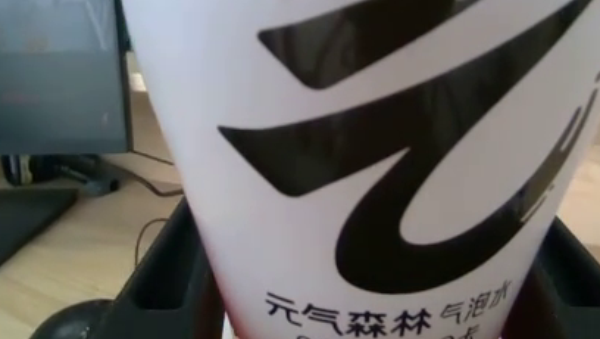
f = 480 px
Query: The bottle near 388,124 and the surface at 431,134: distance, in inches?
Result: 0.2 inches
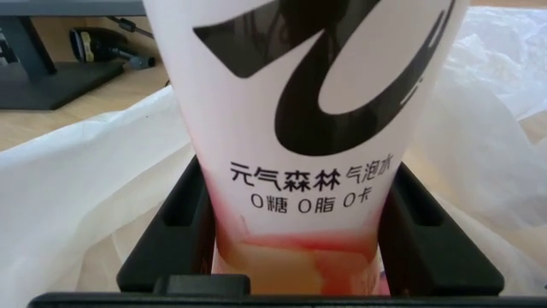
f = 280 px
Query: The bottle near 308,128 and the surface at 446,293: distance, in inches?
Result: 1.9 inches
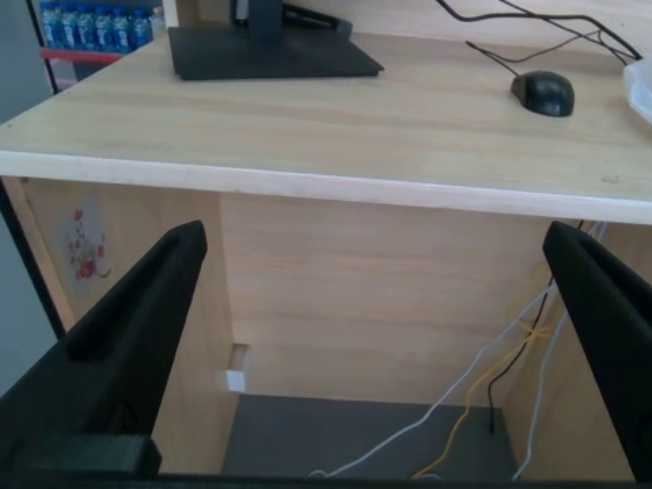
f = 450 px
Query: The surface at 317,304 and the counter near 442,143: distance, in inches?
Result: 27.7 inches
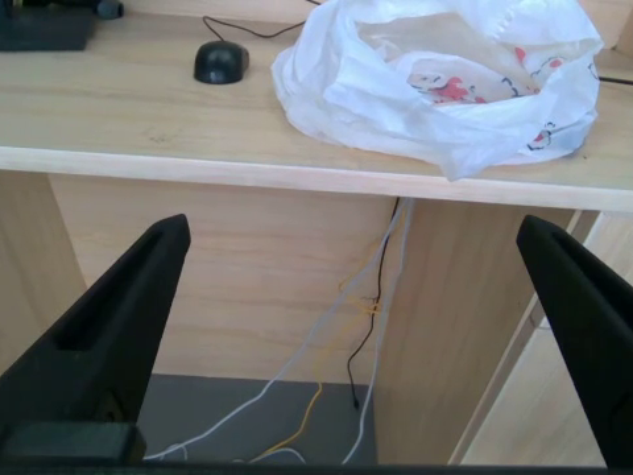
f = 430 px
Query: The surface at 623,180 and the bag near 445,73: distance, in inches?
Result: 9.1 inches
